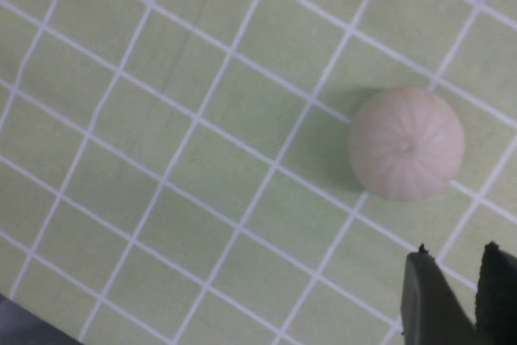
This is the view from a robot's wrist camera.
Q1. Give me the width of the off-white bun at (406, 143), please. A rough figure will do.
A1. Roughly 5 cm.

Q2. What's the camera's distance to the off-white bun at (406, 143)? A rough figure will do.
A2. Depth: 19 cm.

